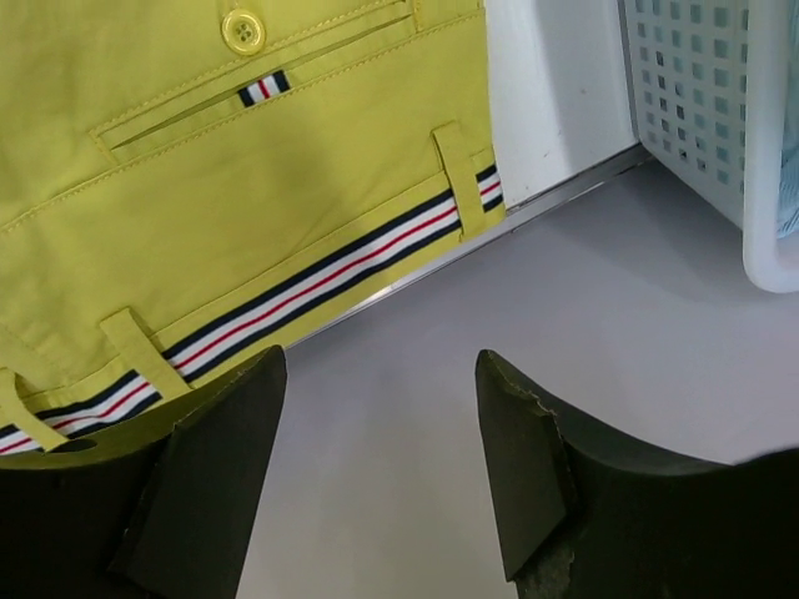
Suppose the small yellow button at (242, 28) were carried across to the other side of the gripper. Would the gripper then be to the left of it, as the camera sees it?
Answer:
yes
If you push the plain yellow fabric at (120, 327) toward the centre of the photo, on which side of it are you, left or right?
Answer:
left
